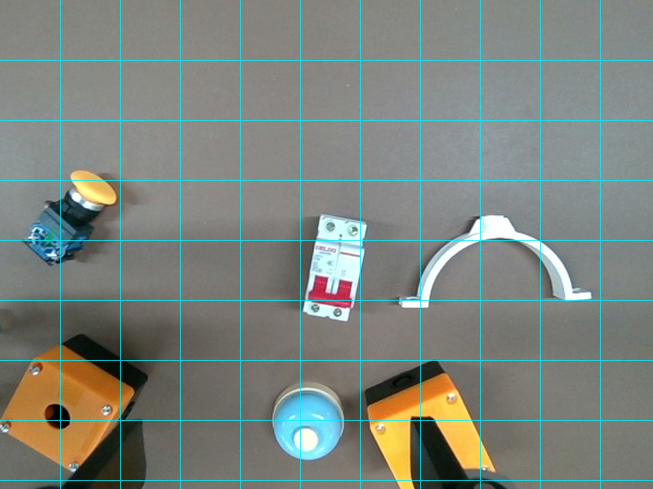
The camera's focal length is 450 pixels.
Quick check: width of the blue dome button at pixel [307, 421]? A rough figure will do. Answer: approximately 0.06 meters
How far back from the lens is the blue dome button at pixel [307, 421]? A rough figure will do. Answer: approximately 0.37 meters
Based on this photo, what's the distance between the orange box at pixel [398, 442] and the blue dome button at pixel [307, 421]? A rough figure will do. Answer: approximately 0.08 meters
